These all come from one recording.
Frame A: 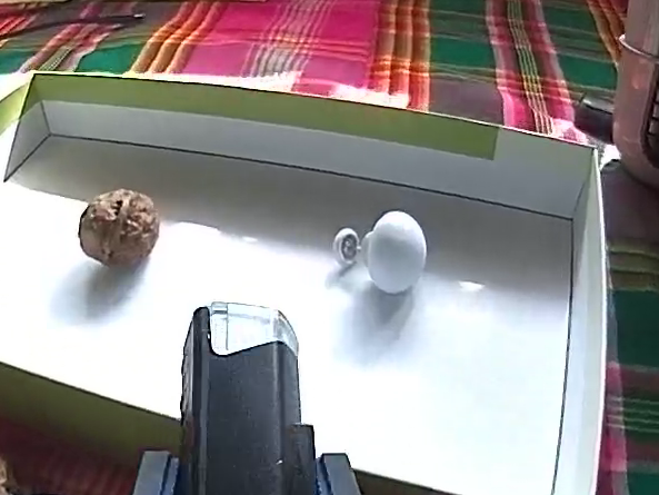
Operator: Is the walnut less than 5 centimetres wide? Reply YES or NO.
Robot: YES.
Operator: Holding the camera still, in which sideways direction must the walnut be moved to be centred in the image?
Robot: Right.
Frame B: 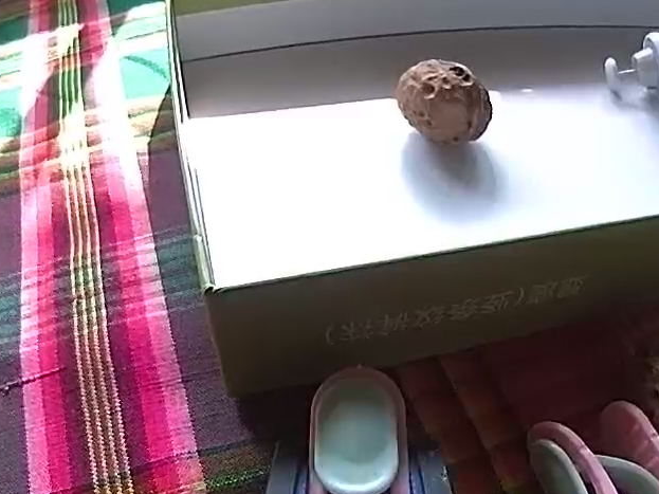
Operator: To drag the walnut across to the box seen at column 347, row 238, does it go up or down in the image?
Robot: Down.
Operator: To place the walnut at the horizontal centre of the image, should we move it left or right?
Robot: Left.
